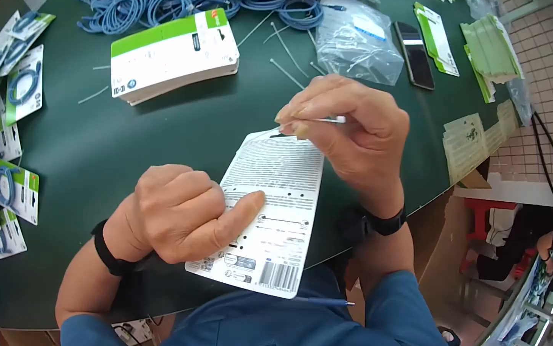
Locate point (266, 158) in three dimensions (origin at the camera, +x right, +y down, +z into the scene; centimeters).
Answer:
(-1.0, -1.5, 23.3)

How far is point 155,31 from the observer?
26.4 cm

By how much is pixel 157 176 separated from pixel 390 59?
375 mm

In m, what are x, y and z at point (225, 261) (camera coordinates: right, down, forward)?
(-0.039, 0.068, 0.167)

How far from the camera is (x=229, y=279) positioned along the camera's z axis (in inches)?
6.24

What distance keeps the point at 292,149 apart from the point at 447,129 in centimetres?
42.0

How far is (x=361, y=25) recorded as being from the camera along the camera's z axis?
12.82 inches

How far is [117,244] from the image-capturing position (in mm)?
198

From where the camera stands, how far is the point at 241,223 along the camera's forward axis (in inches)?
6.88

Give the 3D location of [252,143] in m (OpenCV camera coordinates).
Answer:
(-0.027, -0.034, 0.264)

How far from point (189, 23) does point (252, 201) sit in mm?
281

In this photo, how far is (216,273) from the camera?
0.164 metres

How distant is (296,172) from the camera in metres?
0.210

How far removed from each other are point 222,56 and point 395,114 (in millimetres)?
233

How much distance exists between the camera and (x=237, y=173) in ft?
0.752

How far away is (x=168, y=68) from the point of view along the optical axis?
26.7 centimetres
